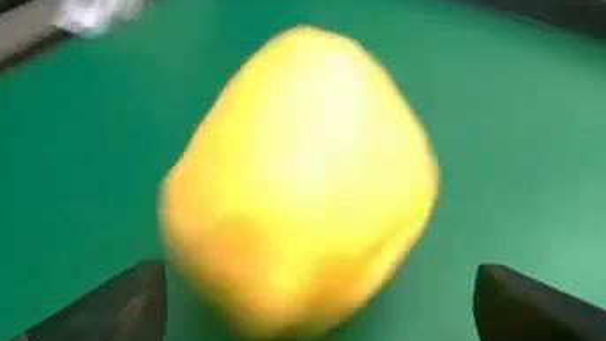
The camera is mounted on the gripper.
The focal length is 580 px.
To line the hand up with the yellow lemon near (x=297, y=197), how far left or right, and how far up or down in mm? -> 6 millimeters to the left, 20 millimeters up
